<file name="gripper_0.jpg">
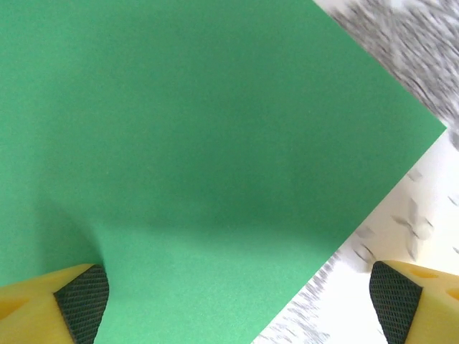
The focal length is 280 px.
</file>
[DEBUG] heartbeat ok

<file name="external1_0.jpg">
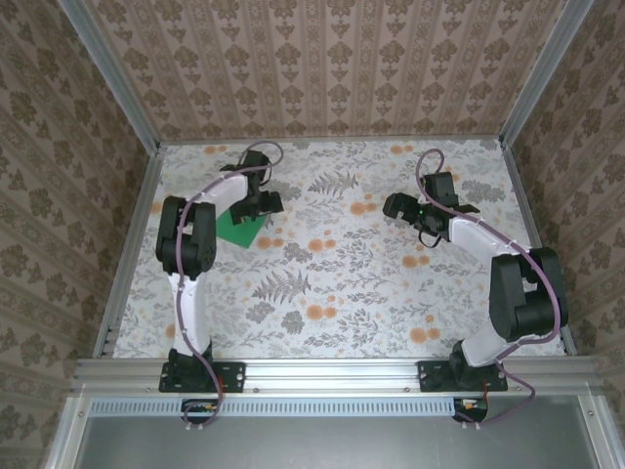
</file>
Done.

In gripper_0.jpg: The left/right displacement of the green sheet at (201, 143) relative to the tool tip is 1.1 centimeters to the left.
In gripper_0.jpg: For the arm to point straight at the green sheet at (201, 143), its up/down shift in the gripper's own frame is 4.3 centimeters up.
